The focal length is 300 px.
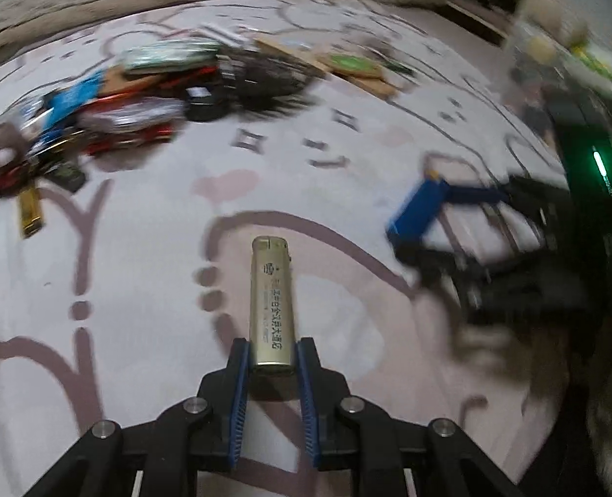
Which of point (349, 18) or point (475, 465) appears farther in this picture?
point (349, 18)

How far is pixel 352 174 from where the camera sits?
0.726ft

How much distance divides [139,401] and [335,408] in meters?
0.096

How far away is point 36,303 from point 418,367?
22.3 centimetres

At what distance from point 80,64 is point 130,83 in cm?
22.0

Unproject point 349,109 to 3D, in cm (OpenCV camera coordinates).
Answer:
(4.7, -14.1, 28.1)

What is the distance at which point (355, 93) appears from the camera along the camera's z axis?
12.16 inches

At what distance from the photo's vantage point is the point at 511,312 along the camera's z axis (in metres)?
0.118

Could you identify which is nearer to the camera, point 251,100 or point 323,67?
point 251,100

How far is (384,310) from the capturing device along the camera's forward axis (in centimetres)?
16.3

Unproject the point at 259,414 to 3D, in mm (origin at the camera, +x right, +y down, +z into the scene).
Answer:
(-19, 75, 120)

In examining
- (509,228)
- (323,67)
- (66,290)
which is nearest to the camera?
(66,290)

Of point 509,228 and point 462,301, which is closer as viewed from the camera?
point 462,301

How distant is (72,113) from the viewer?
17.8cm

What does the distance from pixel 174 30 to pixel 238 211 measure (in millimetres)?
418

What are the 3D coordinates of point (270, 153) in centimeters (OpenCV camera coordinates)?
(-2.5, -7.2, 21.8)

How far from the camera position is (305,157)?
222 millimetres

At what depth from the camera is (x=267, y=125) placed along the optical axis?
24.0 centimetres

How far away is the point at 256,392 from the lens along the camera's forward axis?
126 mm

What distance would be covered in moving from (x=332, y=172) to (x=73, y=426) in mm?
229

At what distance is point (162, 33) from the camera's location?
354mm

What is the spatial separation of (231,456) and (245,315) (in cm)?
9.1

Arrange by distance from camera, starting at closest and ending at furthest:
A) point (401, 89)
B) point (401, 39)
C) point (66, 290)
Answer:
1. point (66, 290)
2. point (401, 89)
3. point (401, 39)
